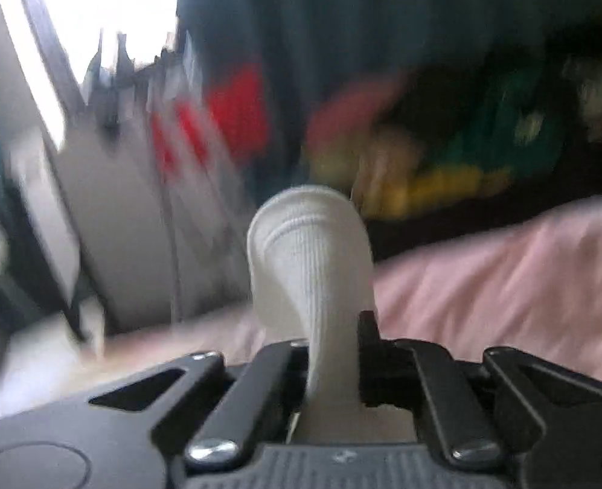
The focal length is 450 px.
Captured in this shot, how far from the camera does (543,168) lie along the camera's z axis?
0.88 metres

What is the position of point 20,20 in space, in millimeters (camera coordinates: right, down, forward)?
(-1141, -851, 1348)

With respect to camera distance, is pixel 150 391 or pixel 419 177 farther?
pixel 419 177

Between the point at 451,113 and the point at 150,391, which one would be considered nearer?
the point at 150,391

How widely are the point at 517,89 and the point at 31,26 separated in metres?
1.76

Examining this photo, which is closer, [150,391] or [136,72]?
[150,391]

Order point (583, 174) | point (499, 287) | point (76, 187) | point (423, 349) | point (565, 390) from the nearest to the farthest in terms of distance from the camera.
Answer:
point (565, 390) < point (423, 349) < point (499, 287) < point (583, 174) < point (76, 187)

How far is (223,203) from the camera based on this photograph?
107.8cm

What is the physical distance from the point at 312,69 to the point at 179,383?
1412 millimetres

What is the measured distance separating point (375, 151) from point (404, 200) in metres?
0.21

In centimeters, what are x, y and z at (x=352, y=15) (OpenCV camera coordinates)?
(15.1, -73.0, 128.4)

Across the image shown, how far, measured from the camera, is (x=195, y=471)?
0.06 m

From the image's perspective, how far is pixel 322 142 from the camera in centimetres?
126.7

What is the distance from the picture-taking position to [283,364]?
89 mm

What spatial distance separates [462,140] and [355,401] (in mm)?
1056

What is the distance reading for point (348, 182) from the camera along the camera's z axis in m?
1.13

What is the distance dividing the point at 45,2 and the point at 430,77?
58.05 inches

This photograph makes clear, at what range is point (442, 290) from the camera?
425 mm

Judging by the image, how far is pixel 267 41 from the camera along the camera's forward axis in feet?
4.30

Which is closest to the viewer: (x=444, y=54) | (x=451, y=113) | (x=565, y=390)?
(x=565, y=390)

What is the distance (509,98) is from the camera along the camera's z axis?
1037 millimetres

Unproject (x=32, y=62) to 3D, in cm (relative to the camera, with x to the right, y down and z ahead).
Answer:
(-109.4, -69.6, 143.7)
